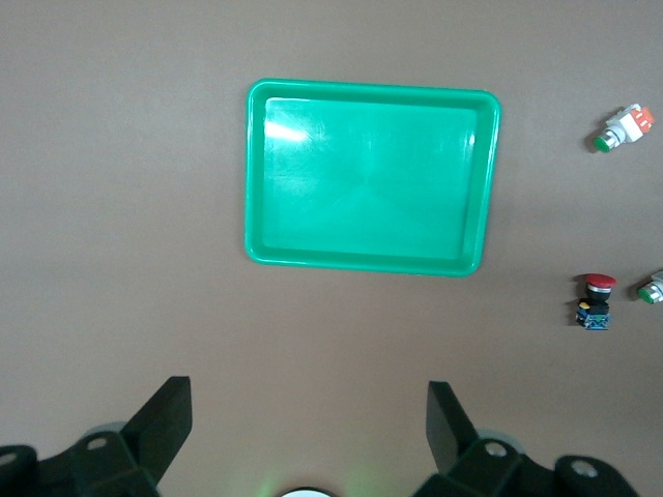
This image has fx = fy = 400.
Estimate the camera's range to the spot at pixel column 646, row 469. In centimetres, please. Approx. 66.9 centimetres.
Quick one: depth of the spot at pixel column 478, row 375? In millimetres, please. Approx. 638 millimetres.
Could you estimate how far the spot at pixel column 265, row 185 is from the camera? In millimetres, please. Approx. 579 millimetres.
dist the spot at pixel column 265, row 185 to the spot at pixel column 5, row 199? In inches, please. Approx. 15.4 inches.
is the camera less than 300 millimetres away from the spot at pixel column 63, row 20 No.
